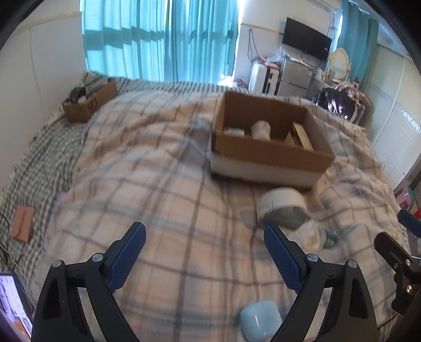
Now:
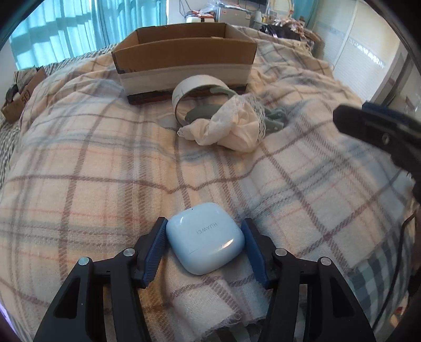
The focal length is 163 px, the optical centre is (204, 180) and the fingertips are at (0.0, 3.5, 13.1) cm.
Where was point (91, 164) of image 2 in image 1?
[196, 263]
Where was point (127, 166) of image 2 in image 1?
[222, 267]
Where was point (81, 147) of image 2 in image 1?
[186, 242]
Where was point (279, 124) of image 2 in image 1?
[331, 242]
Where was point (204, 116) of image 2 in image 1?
[280, 226]
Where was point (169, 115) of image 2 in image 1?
[249, 212]
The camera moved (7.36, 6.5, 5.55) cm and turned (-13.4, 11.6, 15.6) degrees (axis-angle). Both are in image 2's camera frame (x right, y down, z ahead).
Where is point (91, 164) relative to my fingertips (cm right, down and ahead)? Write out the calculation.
In image 1: (196, 263)
Lens distortion: too large to triangulate
Estimated depth ≈ 11.3 cm
Right of the camera ≈ -9.6 cm
Down from the camera ≈ -1.4 cm
Offset = (right, down, depth) - fingertips = (-9.6, -1.4, 11.3) - (0.0, 3.5, 13.1) = (-9.6, -4.9, -1.8) cm
Between the fingers? no
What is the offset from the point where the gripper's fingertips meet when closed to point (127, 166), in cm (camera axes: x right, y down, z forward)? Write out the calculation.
In image 1: (222, 267)
Lens distortion: too large to triangulate
Estimated depth ≈ 12.8 cm
Right of the camera ≈ -6.6 cm
Down from the camera ≈ -1.2 cm
Offset = (right, down, depth) - fingertips = (-6.6, -1.2, 12.8) - (0.0, 3.5, 13.1) = (-6.6, -4.7, -0.3) cm
Between the fingers? no
